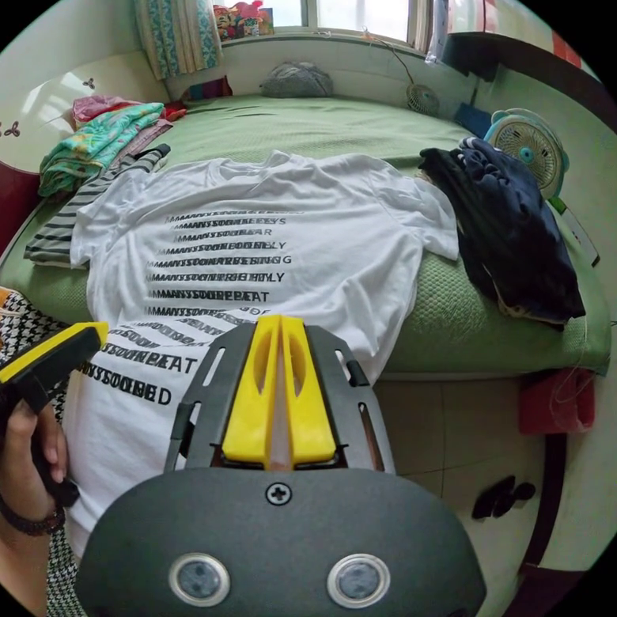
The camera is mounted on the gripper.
Q1. does the spot at (236, 300) sit further than 12 centimetres away from the lens
(yes/no)
A1. yes

Q2. Work out whether the spot at (241, 175) or the spot at (202, 265) is the more distant one.
A2. the spot at (241, 175)

Q3. Give me the range from the camera to the spot at (388, 311). Round it. Don't use digits.
A3. twenty-four centimetres

Q4. What's the distance from my viewpoint to the spot at (465, 300)? Round it. Don't use digits.
A4. twenty-five centimetres

